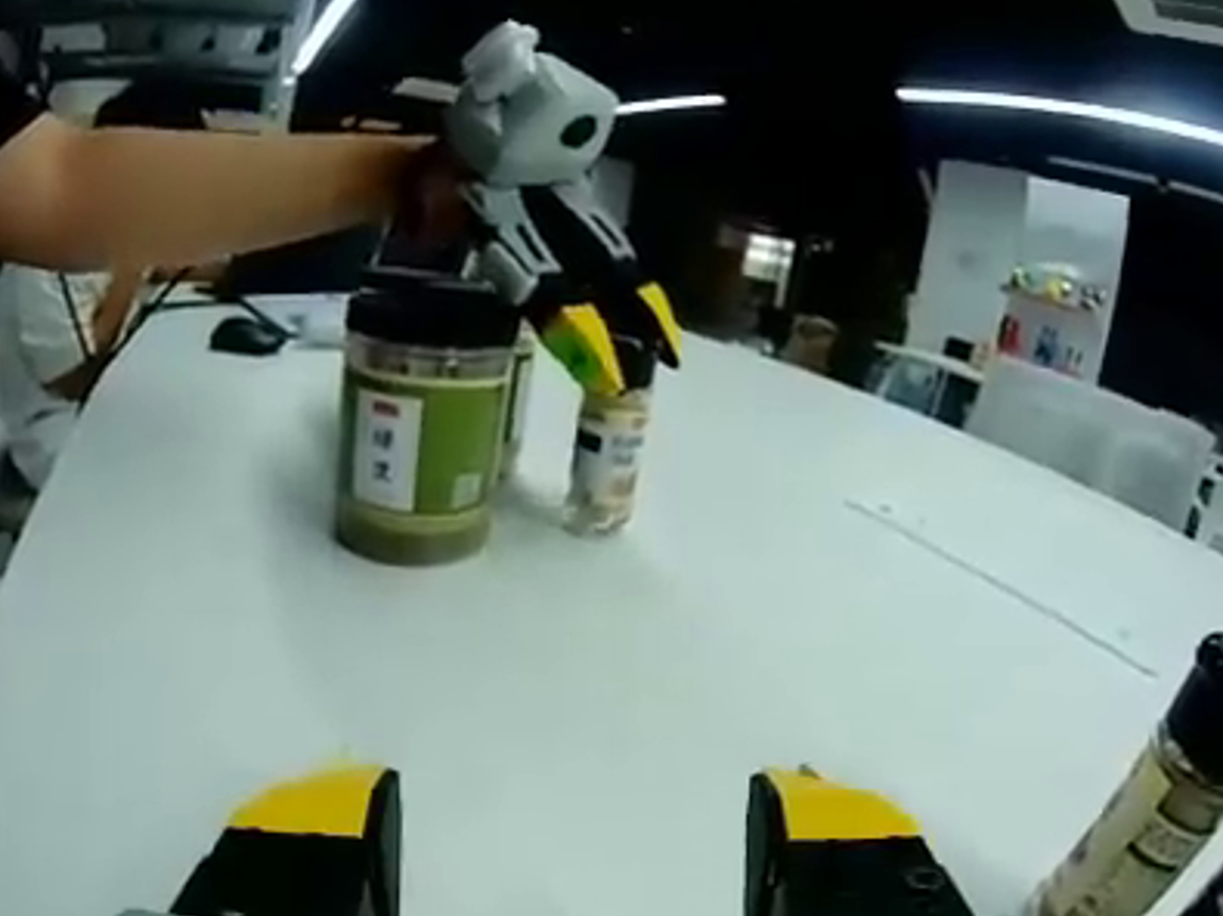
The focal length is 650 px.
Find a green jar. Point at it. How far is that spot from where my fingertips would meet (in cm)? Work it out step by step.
Where the fingertips would meet: pixel (624, 736), depth ~ 12.8 cm
Green jar: pixel (428, 345), depth ~ 27.4 cm
Ahead = object depth - fingertip depth = 27.4 - 12.8 = 14.6 cm
Right of the fingertips ~ -7.3 cm
Down from the fingertips ~ -10.9 cm
Straight-line distance = sqrt(ahead**2 + right**2 + down**2) = sqrt(14.6**2 + (-7.3)**2 + (-10.9)**2) = 19.6 cm
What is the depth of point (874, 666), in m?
0.28
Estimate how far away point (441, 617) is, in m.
0.28
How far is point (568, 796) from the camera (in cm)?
18.9
